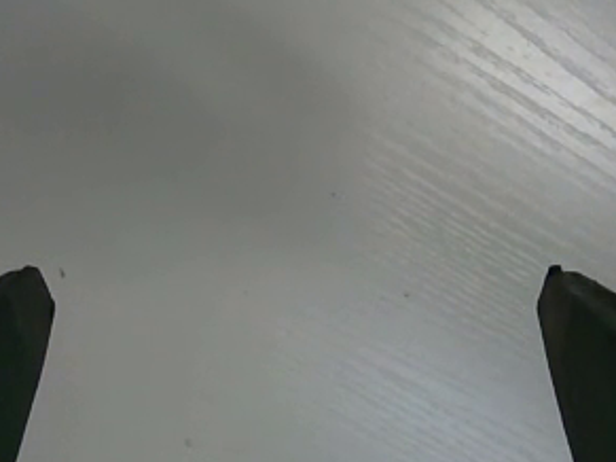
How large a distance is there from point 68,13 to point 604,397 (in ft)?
0.57

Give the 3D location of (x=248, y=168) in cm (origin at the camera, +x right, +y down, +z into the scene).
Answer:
(-1.7, -1.8, 24.3)

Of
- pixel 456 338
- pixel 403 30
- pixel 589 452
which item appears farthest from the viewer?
pixel 456 338

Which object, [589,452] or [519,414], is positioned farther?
[519,414]

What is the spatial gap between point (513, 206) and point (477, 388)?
0.06m

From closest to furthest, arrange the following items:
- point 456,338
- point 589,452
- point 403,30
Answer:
1. point 589,452
2. point 403,30
3. point 456,338

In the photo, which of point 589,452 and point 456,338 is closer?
point 589,452

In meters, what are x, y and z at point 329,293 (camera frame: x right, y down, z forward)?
(0.007, 0.019, 0.257)

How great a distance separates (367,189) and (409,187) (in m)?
0.01

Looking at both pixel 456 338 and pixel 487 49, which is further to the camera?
pixel 456 338

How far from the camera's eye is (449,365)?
26.8 cm

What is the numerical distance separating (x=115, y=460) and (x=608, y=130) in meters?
0.19

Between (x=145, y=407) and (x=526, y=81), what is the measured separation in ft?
0.51

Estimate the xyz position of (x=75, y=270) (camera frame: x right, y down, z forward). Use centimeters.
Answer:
(-7.0, 1.1, 25.1)

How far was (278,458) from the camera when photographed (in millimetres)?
277

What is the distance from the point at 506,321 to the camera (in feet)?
0.86

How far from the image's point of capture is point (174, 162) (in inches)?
9.50

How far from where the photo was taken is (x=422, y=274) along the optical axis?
256mm

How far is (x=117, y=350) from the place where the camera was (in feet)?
0.86

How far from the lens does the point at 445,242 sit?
0.831 feet

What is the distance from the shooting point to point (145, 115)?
0.24 meters

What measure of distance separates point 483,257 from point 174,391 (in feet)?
0.35

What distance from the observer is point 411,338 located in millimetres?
264
